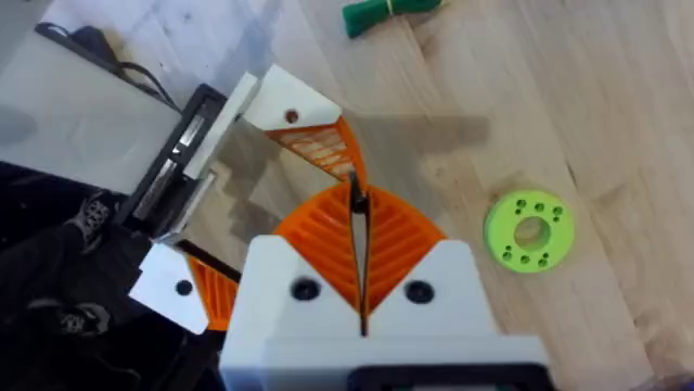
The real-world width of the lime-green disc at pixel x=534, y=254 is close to 3.6 in.
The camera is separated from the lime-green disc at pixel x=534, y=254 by 16.3 in.
